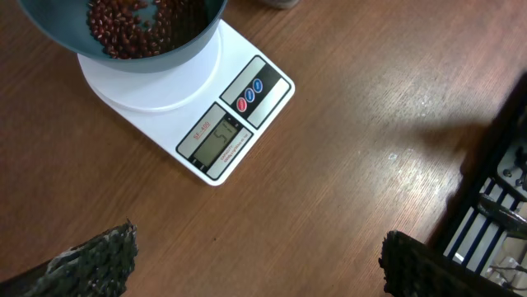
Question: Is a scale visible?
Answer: Yes

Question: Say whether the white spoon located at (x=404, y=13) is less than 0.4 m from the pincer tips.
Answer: White spoon not found

